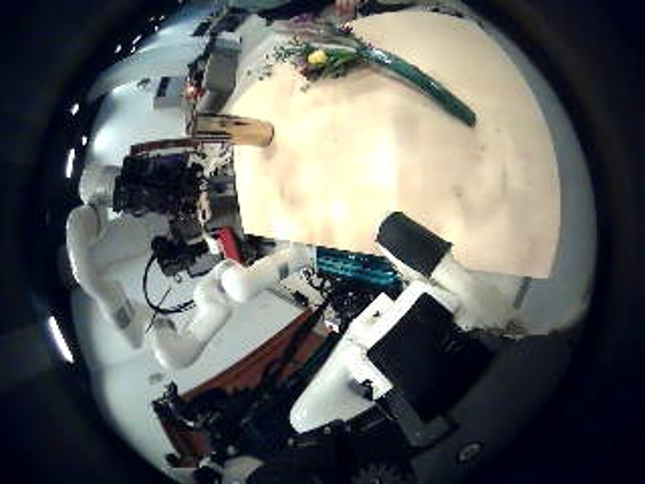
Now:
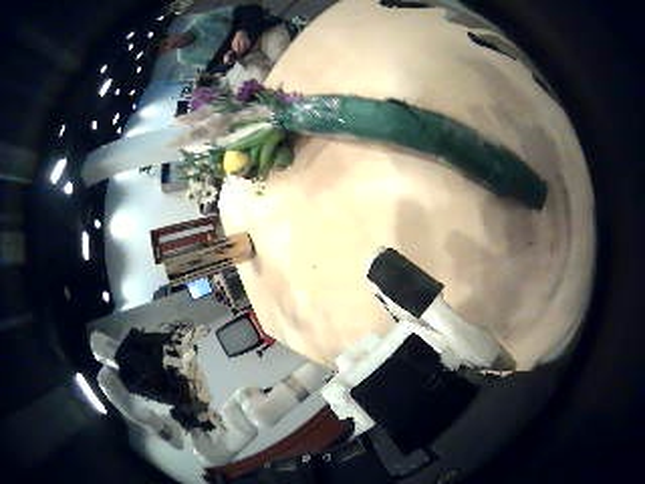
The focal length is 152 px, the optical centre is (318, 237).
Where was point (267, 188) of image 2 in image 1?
[309, 87]
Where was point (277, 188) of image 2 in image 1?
[318, 89]
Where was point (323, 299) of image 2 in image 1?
[334, 164]
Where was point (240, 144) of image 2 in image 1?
[328, 51]
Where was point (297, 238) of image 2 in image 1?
[327, 120]
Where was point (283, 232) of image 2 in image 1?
[314, 117]
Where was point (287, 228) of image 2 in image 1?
[320, 114]
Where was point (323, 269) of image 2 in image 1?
[343, 140]
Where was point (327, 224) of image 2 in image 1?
[356, 111]
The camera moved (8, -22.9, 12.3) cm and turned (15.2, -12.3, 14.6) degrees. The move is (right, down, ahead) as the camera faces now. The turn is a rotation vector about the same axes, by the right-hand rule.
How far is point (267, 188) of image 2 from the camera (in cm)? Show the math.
In image 1: (309, 87)
Lens distortion: too large to triangulate
Estimated depth ≈ 33.5 cm
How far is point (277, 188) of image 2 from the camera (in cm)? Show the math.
In image 1: (318, 89)
Lens distortion: too large to triangulate
Estimated depth ≈ 30.7 cm
